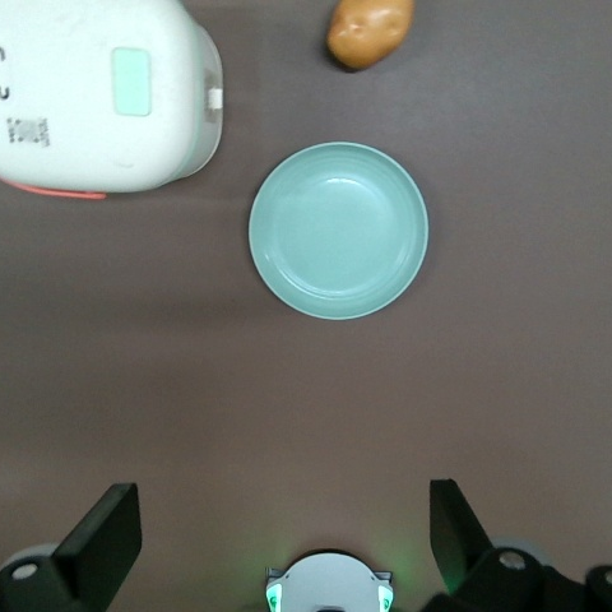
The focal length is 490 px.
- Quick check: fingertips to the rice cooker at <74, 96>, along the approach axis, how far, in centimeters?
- About 22.2 cm, forward only.
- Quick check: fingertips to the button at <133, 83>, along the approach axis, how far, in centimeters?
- About 22.1 cm, forward only.
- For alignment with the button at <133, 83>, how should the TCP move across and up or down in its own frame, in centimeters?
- You'd move 12.6 cm left and 18.7 cm up.
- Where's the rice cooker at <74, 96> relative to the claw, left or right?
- I'm going with left.
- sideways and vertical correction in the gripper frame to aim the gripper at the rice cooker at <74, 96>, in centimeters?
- Move 17.0 cm left and 17.9 cm up.
